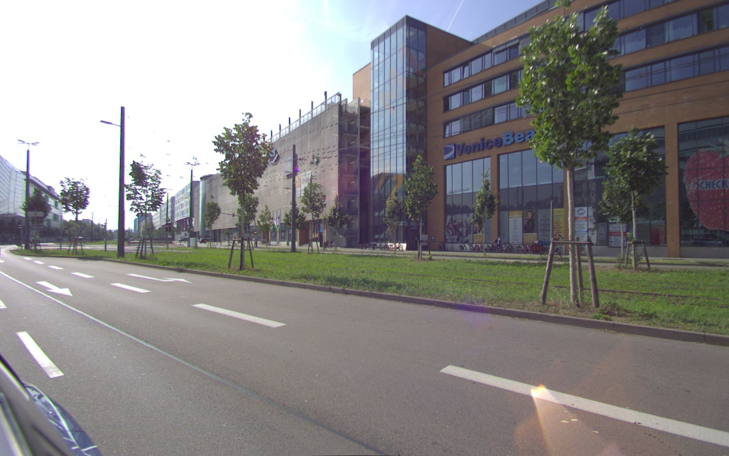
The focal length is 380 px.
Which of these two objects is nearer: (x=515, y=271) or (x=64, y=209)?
(x=515, y=271)

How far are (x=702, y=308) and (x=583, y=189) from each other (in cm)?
3068

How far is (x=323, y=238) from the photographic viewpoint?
62.9 metres

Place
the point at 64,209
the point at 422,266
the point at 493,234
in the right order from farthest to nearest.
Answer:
the point at 493,234 > the point at 64,209 > the point at 422,266

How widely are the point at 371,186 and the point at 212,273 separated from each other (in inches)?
1892

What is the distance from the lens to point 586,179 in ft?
113

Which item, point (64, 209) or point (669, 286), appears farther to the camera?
point (64, 209)

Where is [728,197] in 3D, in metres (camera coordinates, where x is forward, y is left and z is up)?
(27.97, -27.33, 2.09)

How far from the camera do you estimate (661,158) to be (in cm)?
1558

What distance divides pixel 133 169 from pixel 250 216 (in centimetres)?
1712

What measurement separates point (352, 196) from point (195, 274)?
45458 millimetres

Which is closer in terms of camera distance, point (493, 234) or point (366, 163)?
point (493, 234)

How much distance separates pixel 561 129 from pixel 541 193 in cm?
3439

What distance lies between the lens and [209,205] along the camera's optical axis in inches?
1875

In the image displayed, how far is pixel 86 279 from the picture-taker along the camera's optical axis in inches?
555

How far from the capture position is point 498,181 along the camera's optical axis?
41.3 metres

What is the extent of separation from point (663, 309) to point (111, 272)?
62.8ft

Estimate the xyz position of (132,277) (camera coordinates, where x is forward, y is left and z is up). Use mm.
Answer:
(14456, 8646, -1865)

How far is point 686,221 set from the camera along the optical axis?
2960 cm

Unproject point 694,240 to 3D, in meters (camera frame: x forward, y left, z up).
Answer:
(29.31, -25.98, -1.04)

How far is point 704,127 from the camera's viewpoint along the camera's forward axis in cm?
3298

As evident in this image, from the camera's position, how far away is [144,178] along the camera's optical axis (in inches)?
889

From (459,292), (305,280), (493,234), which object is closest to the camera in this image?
(459,292)
